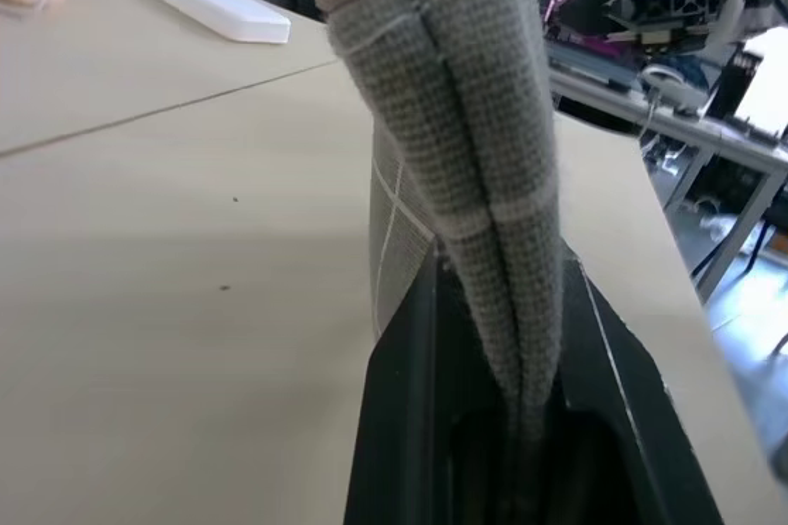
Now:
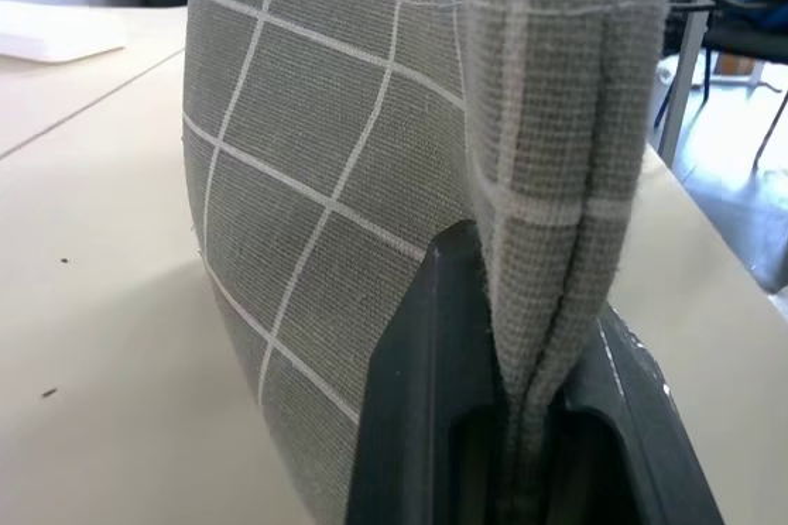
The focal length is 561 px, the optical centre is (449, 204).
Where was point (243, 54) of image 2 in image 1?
hidden
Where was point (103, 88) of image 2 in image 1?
[266, 74]
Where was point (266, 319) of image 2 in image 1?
hidden
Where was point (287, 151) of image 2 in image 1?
hidden
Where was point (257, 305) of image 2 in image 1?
hidden
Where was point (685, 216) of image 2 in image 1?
[712, 355]
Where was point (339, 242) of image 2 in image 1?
hidden
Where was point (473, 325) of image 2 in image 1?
on the gripper
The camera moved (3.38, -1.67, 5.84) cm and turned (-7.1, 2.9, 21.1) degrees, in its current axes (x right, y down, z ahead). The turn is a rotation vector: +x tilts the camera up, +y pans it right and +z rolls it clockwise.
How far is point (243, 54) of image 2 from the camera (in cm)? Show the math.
Same point in image 1: hidden, so can't triangulate
Estimated depth ≈ 13.0 cm
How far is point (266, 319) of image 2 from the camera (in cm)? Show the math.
Same point in image 1: hidden, so can't triangulate
Estimated depth ≈ 12.1 cm
